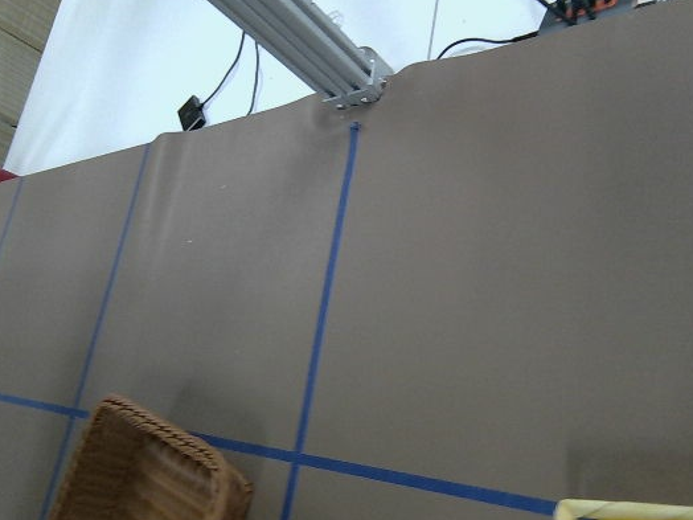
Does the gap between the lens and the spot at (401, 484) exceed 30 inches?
No
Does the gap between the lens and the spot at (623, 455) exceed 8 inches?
Yes
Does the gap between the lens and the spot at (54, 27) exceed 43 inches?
Yes
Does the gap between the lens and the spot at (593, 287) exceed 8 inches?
Yes
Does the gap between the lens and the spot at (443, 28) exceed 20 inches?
Yes
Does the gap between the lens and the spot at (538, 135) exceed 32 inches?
No
